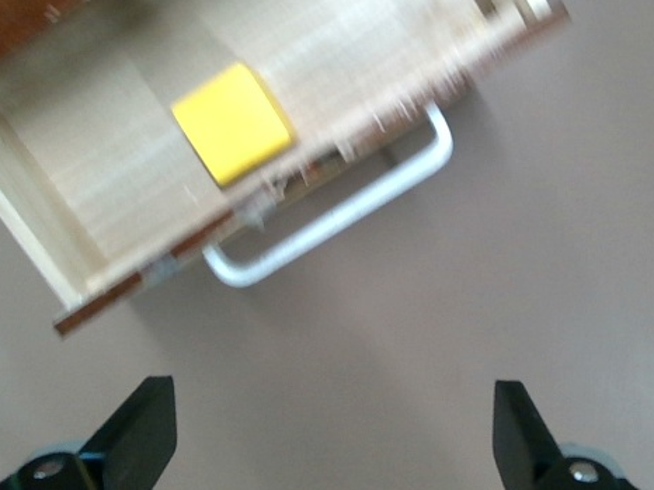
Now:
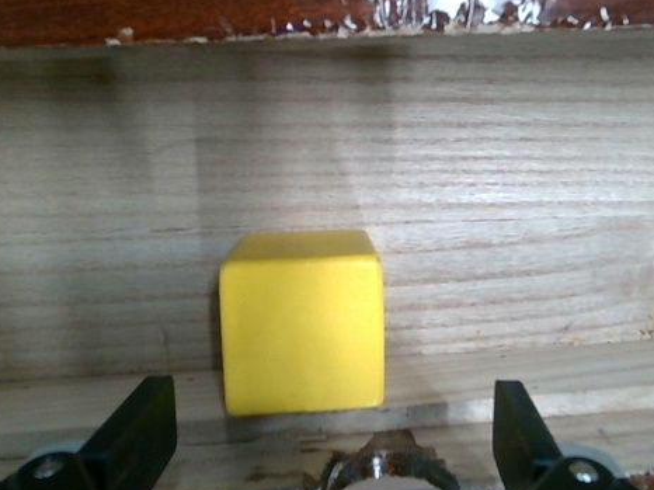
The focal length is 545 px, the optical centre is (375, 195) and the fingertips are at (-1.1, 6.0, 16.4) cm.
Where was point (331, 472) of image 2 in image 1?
[278, 177]
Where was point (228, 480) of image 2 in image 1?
[230, 208]
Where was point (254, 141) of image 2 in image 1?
[169, 56]
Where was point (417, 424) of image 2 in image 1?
[321, 142]
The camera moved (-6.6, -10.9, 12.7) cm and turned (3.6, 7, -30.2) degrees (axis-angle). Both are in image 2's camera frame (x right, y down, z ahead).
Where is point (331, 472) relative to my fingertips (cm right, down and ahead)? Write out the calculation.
Match in image 1: (278, 177)
Lens distortion: small
With the camera's turn undone = (278, 177) rotated by (-3.6, -7, 30.2) degrees = (225, 145)
Shift in y = 145 - 472 = -327 px
Pixels from centre = 145 - 195 = -50 px
Depth = (focal length × move down - pixels from centre × move ahead) / shift = (545 × (-10.9) - (-50) × 12.7) / (-327) = (-5940.5 - (-635)) / (-327) = -5305.5 / (-327) = 16.2 cm
Right of the camera = (x - centre x) × depth / focal length = (331 - 375) × 16.2 / 545 = -1.3 cm
Down from the camera = (y - centre y) × depth / focal length = (472 - 195) × 16.2 / 545 = 8.2 cm
From the fingertips = (right, down, depth) - fingertips = (-1.3, 8.2, 16.2) - (-1.1, 6.0, 16.4) = (-0.2, 2.2, -0.2) cm
Would the fingertips close on that exact spot? no
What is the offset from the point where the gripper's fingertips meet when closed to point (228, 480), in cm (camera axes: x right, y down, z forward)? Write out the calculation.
Match in image 1: (230, 208)
Lens distortion: small
With the camera's turn undone = (230, 208) rotated by (-3.6, -7, 30.2) degrees = (164, 147)
Shift in y = 147 - 480 = -333 px
Pixels from centre = 147 - 195 = -48 px
Depth = (focal length × move down - pixels from centre × move ahead) / shift = (545 × (-10.9) - (-48) × 12.7) / (-333) = (-5940.5 - (-609.6)) / (-333) = -5330.9 / (-333) = 16.0 cm
Right of the camera ≈ -4.4 cm
Down from the camera ≈ 8.5 cm
From the fingertips = (right, down, depth) - fingertips = (-4.4, 8.5, 16.0) - (-1.1, 6.0, 16.4) = (-3.3, 2.5, -0.4) cm
Would the fingertips close on that exact spot? no
